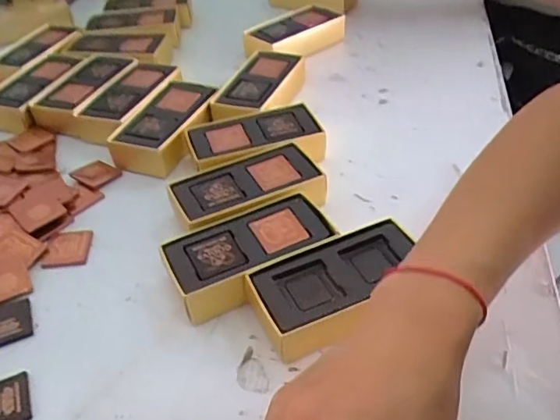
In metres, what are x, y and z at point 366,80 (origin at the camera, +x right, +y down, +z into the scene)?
(0.097, -0.145, 0.601)

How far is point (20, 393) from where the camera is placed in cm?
32.9

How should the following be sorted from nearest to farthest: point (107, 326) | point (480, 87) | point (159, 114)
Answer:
point (107, 326)
point (159, 114)
point (480, 87)

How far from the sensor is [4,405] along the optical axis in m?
0.321

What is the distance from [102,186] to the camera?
1.571 ft

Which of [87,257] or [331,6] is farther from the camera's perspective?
[331,6]

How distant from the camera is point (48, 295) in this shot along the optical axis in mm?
390

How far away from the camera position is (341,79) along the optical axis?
1.997 feet

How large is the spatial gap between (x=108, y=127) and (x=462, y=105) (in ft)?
1.156

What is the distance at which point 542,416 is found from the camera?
29.9 centimetres

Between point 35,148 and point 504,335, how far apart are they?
0.451 metres

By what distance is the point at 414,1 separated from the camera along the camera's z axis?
0.702 m

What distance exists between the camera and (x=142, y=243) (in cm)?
42.5

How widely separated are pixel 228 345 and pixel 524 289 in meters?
0.201

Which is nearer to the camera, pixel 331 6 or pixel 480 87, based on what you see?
pixel 480 87

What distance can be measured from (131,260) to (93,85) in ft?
0.812

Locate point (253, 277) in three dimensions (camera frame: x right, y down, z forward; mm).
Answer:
(-17, 43, 346)

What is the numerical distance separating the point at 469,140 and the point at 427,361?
1.072 feet

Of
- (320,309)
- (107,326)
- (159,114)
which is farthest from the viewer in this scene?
(159,114)

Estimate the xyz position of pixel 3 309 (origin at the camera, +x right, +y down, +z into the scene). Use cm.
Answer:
(-19.4, 7.0, 37.8)

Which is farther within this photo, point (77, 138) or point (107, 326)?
point (77, 138)

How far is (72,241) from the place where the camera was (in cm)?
42.4

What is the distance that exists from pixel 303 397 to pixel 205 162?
26.2 cm
